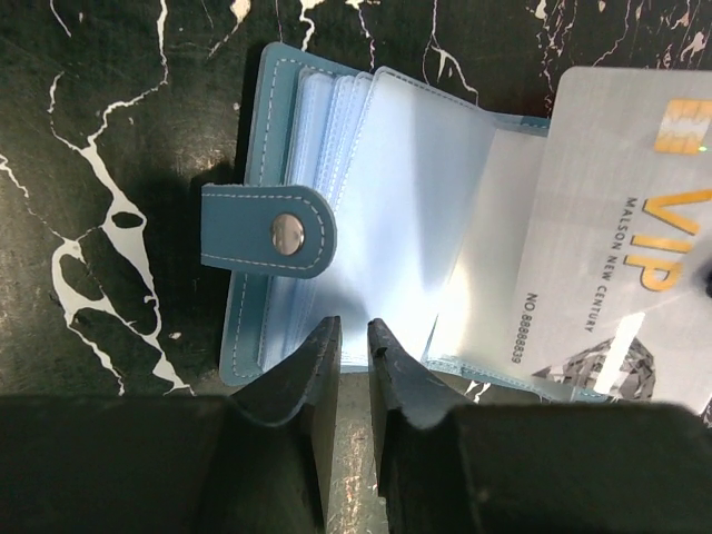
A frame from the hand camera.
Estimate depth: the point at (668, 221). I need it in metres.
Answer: 0.099 m
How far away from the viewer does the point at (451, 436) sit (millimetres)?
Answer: 38 mm
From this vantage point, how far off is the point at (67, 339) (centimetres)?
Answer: 11.8 cm
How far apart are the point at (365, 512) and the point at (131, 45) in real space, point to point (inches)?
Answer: 7.8 in
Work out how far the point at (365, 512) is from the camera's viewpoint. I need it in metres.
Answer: 0.197 m
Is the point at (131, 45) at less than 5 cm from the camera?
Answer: no
